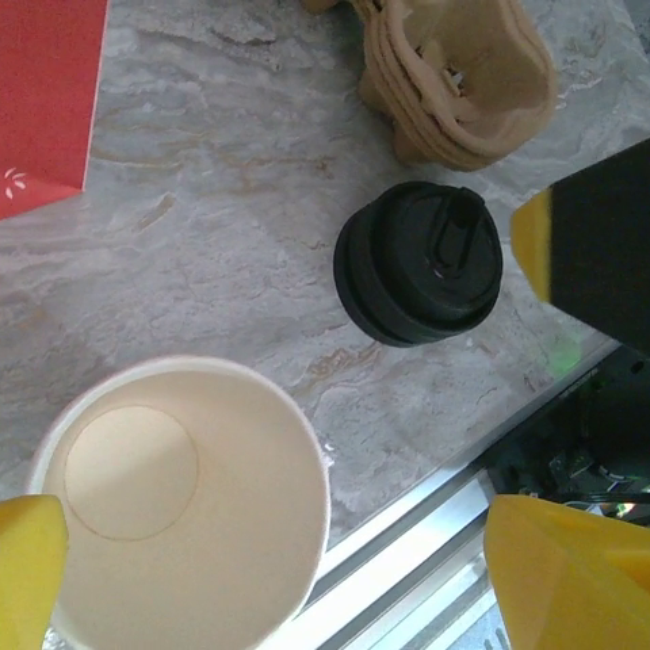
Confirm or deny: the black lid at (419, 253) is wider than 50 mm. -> yes
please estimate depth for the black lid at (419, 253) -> I'd estimate 27.6 cm.
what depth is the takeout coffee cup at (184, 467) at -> It's 25.7 cm away.
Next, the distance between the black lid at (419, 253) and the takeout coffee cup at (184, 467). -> I'd say 16.0 cm.
